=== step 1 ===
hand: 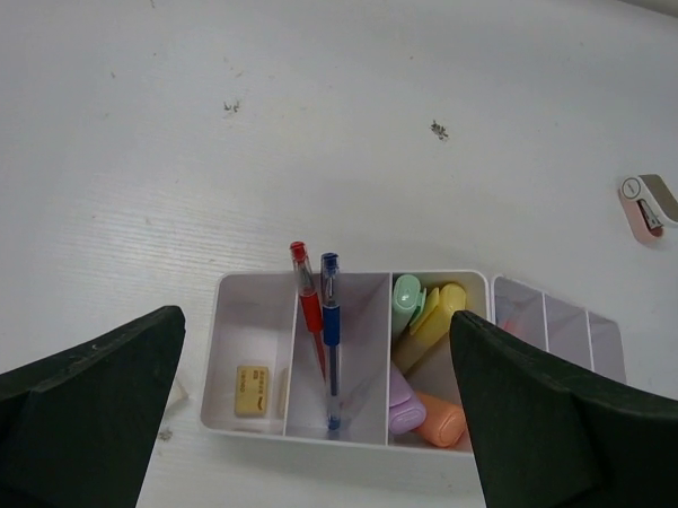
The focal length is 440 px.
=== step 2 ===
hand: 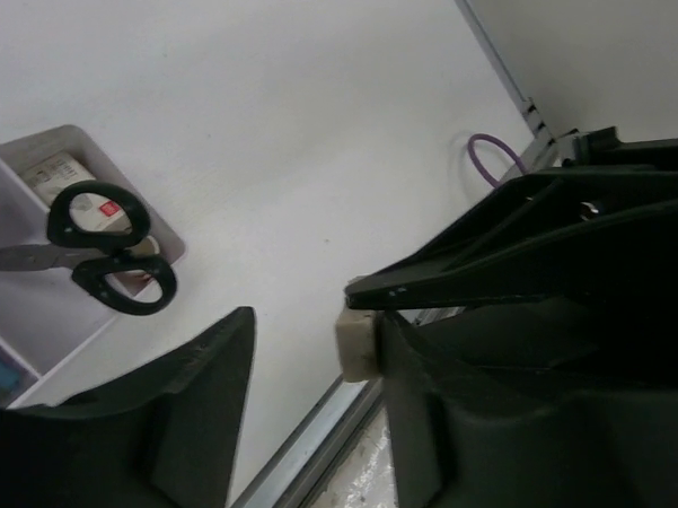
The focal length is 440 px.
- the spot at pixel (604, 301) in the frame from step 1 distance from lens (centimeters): 41
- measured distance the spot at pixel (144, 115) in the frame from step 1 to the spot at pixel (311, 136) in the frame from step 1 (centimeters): 14
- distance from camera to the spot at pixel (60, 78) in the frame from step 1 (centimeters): 36
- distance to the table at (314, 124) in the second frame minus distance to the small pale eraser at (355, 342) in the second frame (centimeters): 27
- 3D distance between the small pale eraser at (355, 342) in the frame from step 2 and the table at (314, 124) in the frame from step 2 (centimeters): 31
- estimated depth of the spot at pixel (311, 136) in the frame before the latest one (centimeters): 40
